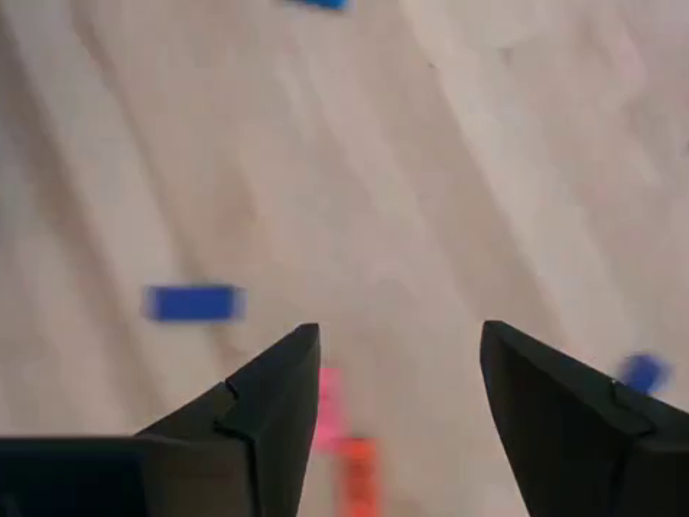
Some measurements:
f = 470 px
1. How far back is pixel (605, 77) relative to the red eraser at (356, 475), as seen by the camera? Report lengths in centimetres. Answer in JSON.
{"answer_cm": 4.2}
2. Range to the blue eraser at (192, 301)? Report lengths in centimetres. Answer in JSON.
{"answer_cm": 27.9}
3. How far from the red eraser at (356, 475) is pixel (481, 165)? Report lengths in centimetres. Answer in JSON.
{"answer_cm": 20.5}
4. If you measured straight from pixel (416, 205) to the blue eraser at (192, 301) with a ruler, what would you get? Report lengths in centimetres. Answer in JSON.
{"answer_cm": 14.8}
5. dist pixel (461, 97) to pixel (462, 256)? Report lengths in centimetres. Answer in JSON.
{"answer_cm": 10.5}
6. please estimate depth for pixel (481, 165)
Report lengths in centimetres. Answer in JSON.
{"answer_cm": 29.9}
